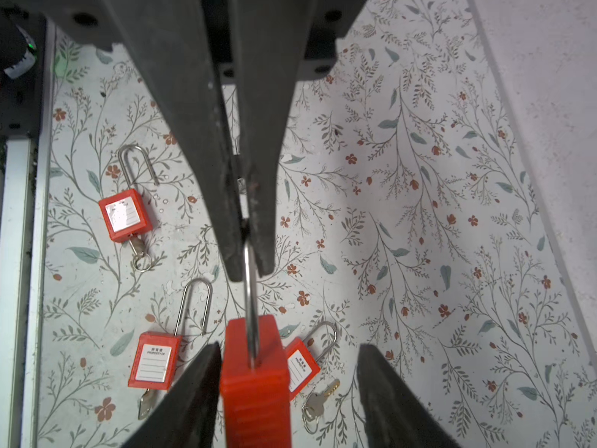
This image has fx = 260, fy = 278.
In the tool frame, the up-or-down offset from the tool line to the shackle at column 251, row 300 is 1.1 inches up.
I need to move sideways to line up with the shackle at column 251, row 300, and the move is 0.5 inches to the left.
